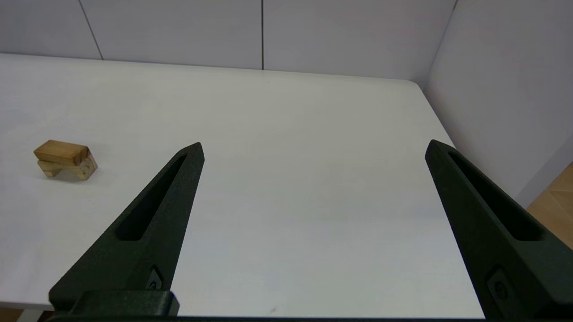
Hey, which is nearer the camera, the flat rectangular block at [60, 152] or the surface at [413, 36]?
The flat rectangular block at [60, 152].
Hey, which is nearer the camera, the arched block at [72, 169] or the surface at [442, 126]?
The arched block at [72, 169].
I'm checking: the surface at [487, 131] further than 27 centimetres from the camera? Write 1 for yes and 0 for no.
1
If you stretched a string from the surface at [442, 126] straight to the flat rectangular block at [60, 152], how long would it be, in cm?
Roughly 64.1 centimetres.
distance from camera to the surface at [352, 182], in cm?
Roughly 43.7 centimetres.
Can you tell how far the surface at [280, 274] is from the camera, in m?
Roughly 0.320 metres.
